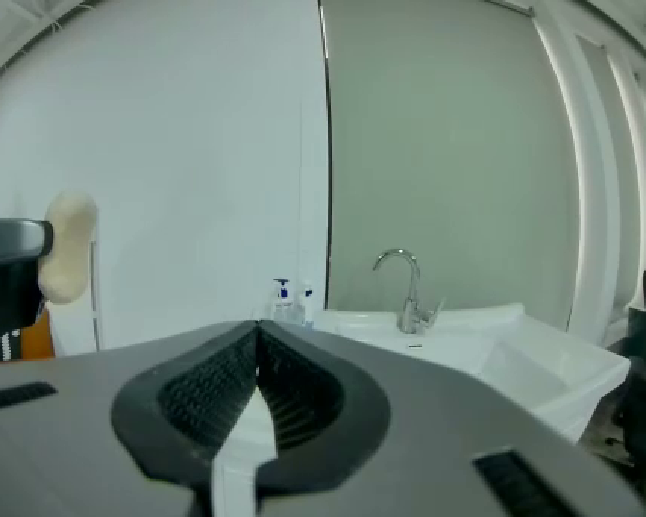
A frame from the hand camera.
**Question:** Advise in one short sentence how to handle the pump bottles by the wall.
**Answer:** Grip a bottle gently around its body and keep it upright, without pressing the pump on top.

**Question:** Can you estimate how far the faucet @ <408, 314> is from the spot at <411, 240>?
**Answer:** 337 mm

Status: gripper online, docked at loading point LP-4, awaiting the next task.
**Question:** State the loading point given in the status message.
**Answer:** LP-4

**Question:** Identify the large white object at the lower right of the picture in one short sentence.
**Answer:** It is a white sink basin.

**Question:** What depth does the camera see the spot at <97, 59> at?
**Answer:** Depth: 557 mm.

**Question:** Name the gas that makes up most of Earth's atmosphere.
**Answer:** Nitrogen

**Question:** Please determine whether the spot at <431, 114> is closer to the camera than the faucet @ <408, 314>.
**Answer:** Nope

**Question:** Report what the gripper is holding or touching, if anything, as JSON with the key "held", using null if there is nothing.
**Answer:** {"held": null}

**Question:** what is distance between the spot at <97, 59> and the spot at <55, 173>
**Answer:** approx 716 mm

